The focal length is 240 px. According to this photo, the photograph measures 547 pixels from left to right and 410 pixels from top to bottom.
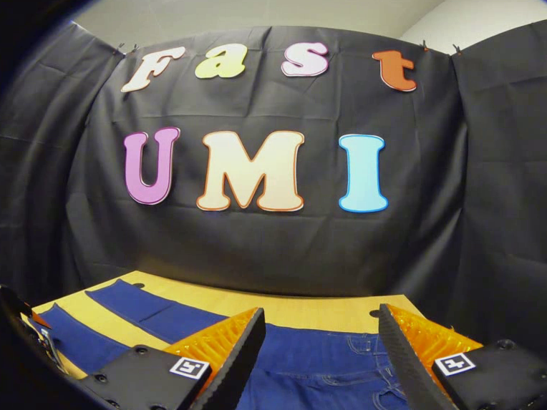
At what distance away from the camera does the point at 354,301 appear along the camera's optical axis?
712 millimetres

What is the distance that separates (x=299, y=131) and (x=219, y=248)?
53.2 cm

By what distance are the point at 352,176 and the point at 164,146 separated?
27.48 inches

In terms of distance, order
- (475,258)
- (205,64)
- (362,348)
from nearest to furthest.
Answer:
(362,348), (475,258), (205,64)

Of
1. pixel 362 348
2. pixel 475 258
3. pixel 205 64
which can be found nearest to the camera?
pixel 362 348

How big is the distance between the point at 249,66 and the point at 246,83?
101mm

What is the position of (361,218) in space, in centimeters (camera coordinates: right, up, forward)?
(29.5, -5.3, 73.0)

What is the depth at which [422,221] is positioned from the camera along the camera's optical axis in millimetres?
723

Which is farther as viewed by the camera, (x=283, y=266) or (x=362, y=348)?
(x=283, y=266)

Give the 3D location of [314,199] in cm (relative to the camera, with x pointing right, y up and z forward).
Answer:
(13.5, 2.1, 74.2)

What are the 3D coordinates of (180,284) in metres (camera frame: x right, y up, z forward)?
(-0.389, -0.350, 0.819)

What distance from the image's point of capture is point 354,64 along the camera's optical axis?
0.71 metres

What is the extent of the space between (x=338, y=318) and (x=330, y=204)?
0.42m

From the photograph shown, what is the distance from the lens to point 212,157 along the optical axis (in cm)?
75.3

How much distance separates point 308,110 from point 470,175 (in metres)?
0.73

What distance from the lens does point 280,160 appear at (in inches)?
29.09

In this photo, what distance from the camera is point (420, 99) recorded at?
2.283 ft

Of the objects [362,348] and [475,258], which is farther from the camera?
[475,258]

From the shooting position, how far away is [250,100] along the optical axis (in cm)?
74.4

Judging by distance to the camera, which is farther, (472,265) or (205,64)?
(205,64)

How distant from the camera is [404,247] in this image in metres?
0.73

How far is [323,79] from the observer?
2.372 feet

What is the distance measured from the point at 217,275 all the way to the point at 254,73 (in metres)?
0.87
